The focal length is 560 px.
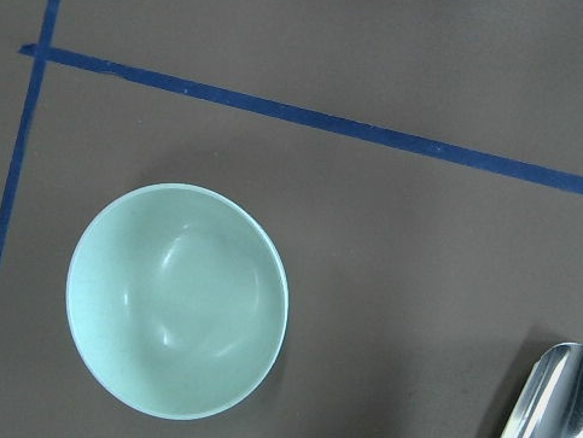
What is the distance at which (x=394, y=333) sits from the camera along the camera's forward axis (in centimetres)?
34.6

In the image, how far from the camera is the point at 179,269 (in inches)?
14.51

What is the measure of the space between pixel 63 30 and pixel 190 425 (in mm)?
287

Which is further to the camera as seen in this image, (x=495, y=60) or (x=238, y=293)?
(x=238, y=293)

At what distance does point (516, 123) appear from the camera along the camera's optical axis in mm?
326

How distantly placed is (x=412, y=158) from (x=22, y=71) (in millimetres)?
281

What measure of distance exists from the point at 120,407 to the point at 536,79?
34.5 centimetres

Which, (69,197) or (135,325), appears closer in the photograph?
(135,325)

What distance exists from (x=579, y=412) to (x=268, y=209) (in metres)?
0.217

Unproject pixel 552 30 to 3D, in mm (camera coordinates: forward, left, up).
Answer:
(320, -151, 109)

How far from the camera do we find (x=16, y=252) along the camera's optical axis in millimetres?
408

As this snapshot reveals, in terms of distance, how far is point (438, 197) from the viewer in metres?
0.337

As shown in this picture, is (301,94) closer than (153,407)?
No

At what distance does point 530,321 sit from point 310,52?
0.212m

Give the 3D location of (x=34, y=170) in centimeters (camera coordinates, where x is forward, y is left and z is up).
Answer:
(40.3, 18.3, 3.4)

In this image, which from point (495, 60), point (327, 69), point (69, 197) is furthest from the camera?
point (69, 197)

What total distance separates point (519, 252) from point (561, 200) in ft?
0.126

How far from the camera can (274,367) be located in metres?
0.366

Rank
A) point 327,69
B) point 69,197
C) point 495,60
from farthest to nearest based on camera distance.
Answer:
point 69,197, point 327,69, point 495,60

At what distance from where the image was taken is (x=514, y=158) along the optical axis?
1.072 ft

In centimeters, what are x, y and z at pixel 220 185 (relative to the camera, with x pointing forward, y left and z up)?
(37.2, 4.7, 2.2)

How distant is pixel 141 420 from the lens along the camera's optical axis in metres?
0.388

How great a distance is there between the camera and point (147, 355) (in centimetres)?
36.3
